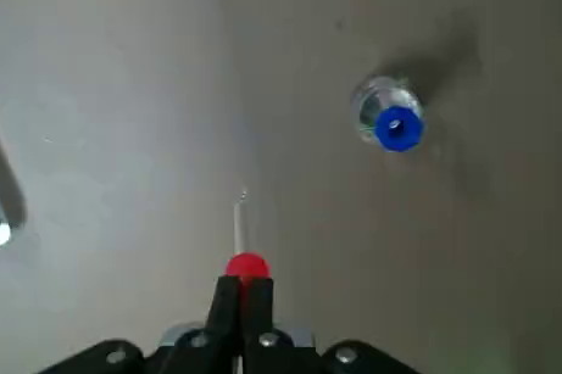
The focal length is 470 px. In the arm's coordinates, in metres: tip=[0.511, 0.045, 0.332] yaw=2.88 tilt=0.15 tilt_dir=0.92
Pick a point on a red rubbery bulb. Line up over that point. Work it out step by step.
Red rubbery bulb: pixel (248, 266)
Going straight down, the gripper lands at: (285, 105)
Error right in the picture ≈ -0.001 m
Error up in the picture ≈ 0.006 m (measured parallel to the ground, though from here the point appears below the landing spot)
Picture right, in the arm's axes = (cos(yaw), sin(yaw)) = (cos(2.88), sin(2.88)) = (-0.966, 0.259)
Picture up, in the arm's axes = (-sin(yaw), cos(yaw)) = (-0.259, -0.966)
Move = error right × picture right + error up × picture up = -0.001 × (-0.966, 0.259) + 0.006 × (-0.259, -0.966) = (-0.001, -0.006) m
Goal = tip + move = (0.511, 0.045) + (-0.001, -0.006) = (0.510, 0.039) m
Length of the move = √((-0.001)² + (-0.006)²) = 0.006 m
Lined up before moving (within 0.02 m)? 0.006 < 0.02, so yes
